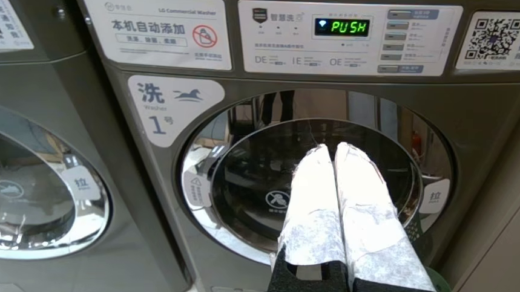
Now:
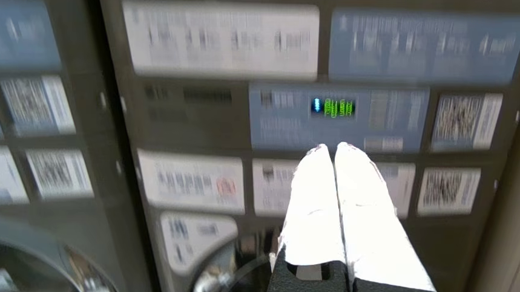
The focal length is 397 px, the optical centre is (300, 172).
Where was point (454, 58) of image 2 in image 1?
out of view
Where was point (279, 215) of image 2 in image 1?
[279, 77]
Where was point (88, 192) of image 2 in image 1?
[28, 48]
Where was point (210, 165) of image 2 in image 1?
[181, 8]
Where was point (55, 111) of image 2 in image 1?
out of view
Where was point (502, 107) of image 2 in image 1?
out of view
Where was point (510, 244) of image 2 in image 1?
out of view
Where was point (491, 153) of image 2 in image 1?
out of view
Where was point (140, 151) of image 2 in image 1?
out of view
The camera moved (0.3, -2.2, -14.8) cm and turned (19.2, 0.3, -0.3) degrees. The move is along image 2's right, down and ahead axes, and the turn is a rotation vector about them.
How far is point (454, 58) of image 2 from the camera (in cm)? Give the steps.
In image 1: out of view, so can't triangulate
Depth by eye ≈ 58.3 cm
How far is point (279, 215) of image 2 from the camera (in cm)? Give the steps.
In image 1: (279, 77)
Lens distortion: small
Corrected for the turn = (279, 77) rotated by (-19.2, -0.3, 0.3) degrees = (278, 212)
Parallax in y = 212 − 215 = -3 px, too small to triangulate
Depth by eye ≈ 72.3 cm
